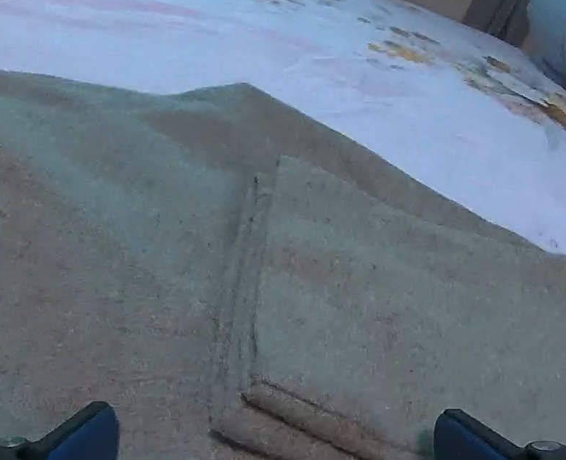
### So which is further, the surface at (399, 159) or the surface at (249, 342)?
The surface at (399, 159).

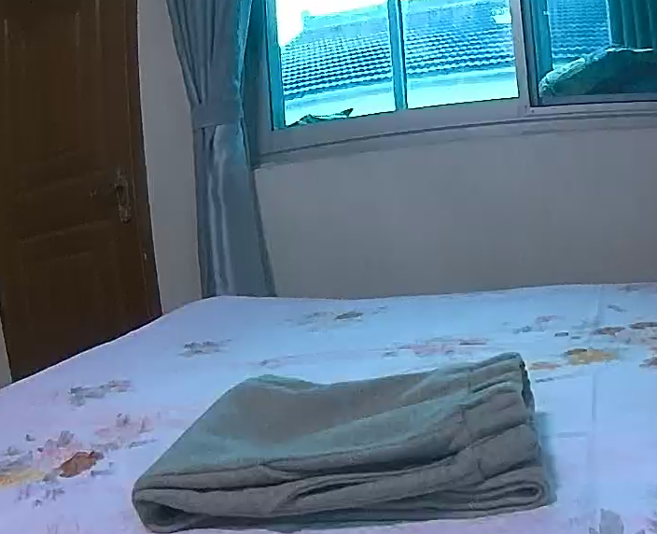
### So which is further, the surface at (440, 478) or the surface at (474, 75)?
The surface at (474, 75).

